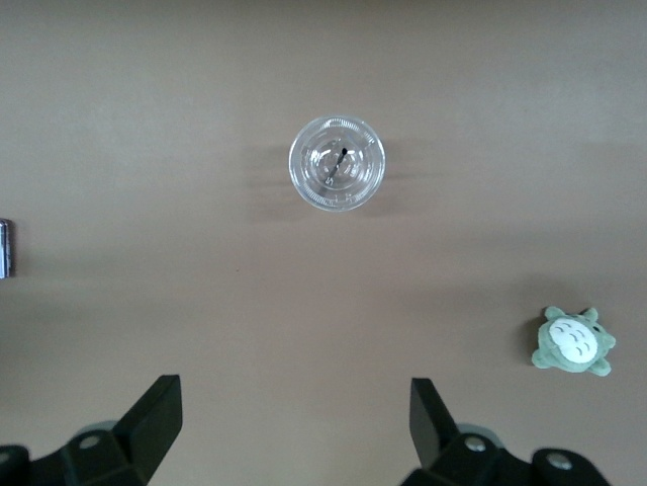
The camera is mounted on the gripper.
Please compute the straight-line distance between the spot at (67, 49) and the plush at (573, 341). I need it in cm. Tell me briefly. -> Estimated: 78.7 cm.
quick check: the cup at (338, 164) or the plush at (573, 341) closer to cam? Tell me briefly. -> It looks like the cup is nearer.
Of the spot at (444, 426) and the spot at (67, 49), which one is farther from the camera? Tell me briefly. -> The spot at (67, 49) is further away.
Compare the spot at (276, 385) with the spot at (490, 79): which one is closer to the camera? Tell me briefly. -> Looks like the spot at (490, 79).
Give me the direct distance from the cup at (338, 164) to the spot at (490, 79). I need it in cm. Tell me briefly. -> Straight line: 27.8 cm.
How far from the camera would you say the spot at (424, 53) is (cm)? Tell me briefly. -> 51.6 cm, roughly.
